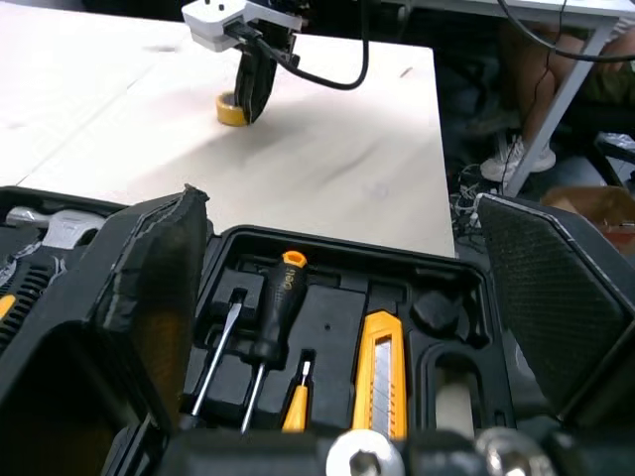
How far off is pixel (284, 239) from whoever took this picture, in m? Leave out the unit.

0.276

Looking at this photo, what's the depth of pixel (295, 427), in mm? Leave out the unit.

199

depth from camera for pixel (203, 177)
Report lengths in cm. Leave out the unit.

36.5

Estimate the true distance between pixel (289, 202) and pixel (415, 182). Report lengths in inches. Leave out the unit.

5.1

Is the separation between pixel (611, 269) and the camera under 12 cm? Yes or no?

yes

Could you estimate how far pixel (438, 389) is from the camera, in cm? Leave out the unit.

23.6

